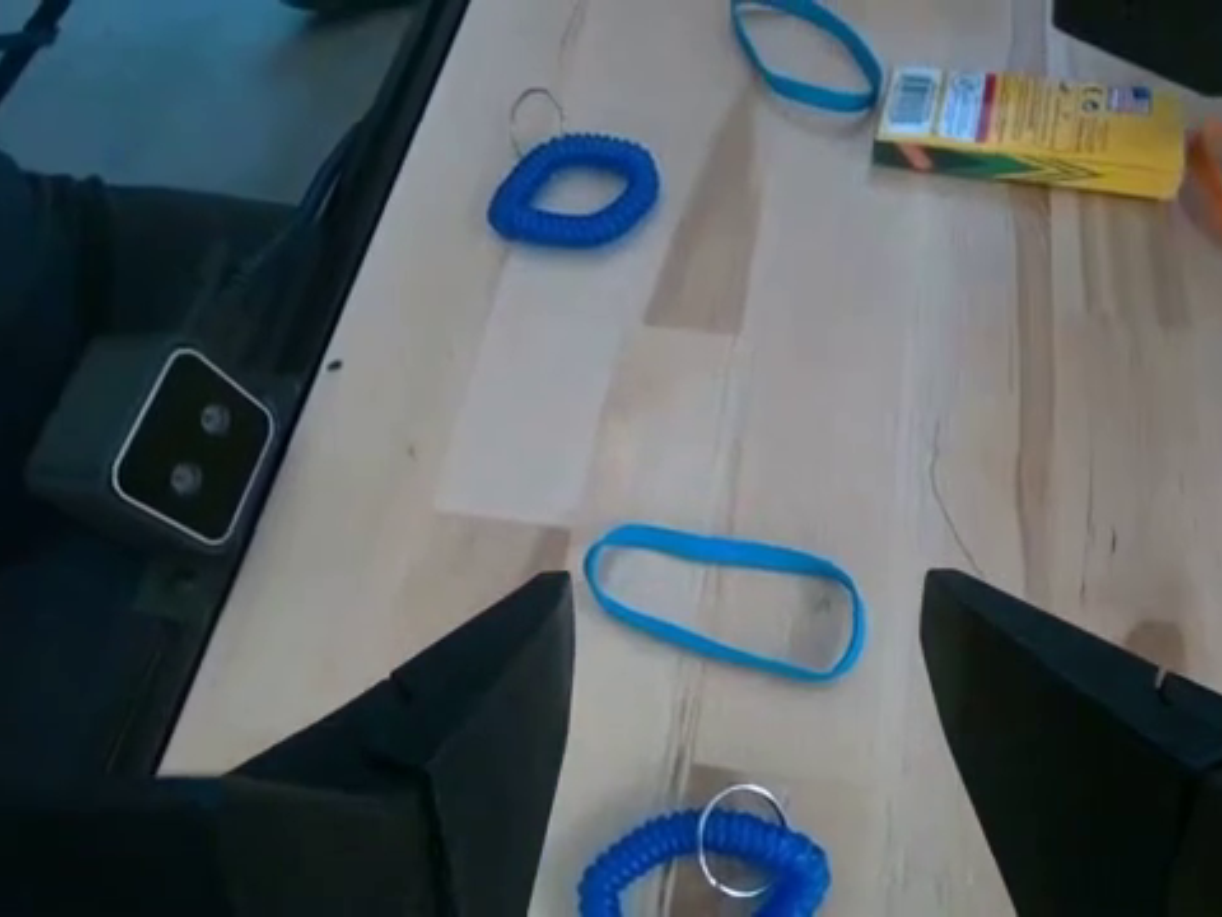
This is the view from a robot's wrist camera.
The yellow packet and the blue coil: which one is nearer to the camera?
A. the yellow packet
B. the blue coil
B. the blue coil
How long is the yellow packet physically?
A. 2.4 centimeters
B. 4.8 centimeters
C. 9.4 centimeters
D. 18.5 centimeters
C. 9.4 centimeters
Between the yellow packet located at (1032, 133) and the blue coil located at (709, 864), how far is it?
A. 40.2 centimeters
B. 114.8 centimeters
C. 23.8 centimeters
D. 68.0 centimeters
C. 23.8 centimeters
